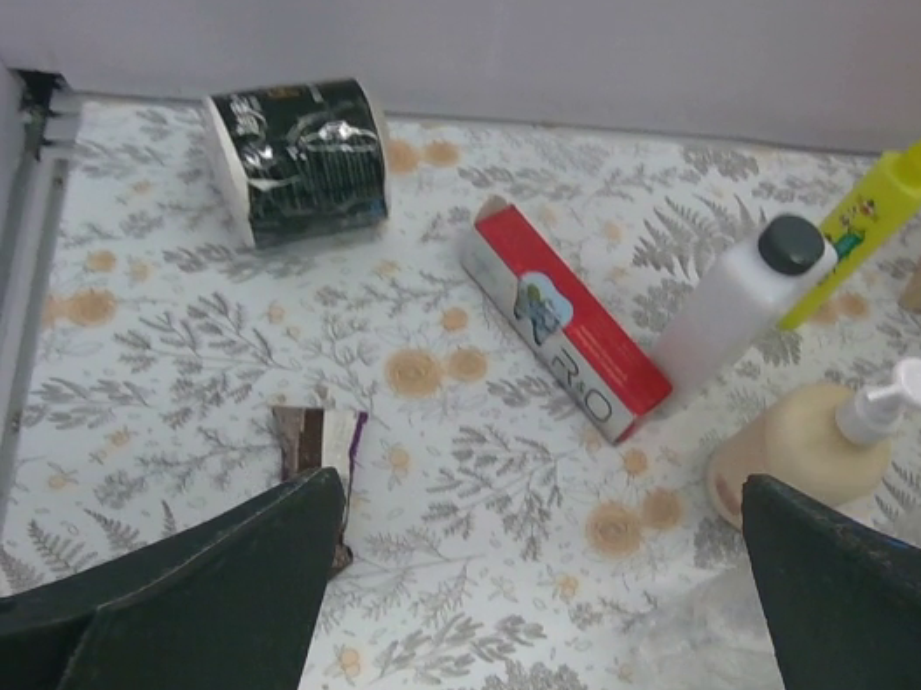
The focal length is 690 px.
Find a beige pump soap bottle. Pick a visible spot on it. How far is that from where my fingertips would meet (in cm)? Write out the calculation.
Where the fingertips would meet: pixel (539, 487), depth ≈ 14.9 cm
Beige pump soap bottle: pixel (822, 441), depth ≈ 40.0 cm
Ahead = object depth − fingertip depth = 40.0 − 14.9 = 25.1 cm
Right of the fingertips ≈ 16.3 cm
Down from the fingertips ≈ 0.3 cm
Straight-line distance = √(ahead² + right² + down²) = √(25.1² + 16.3² + 0.3²) = 29.9 cm
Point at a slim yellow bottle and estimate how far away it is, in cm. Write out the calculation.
Location: (895, 187)
Opposite edges: (843, 199), (887, 238)
Size in pixels = √((887 − 843)² + (238 − 199)²) = 59 px
True size ≈ 4.1 cm
Distance = focal length × true size / size in pixels = 690 × 4.1 / 59 = 47.9 cm
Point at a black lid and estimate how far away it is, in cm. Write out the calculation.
Location: (790, 245)
Opposite edges: (769, 223), (812, 266)
Size in pixels = √((812 − 769)² + (266 − 223)²) = 61 px
True size ≈ 3.4 cm
Distance = focal length × true size / size in pixels = 690 × 3.4 / 61 = 38.5 cm
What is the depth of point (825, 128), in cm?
69.9
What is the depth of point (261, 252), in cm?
51.2
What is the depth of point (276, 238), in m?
0.486
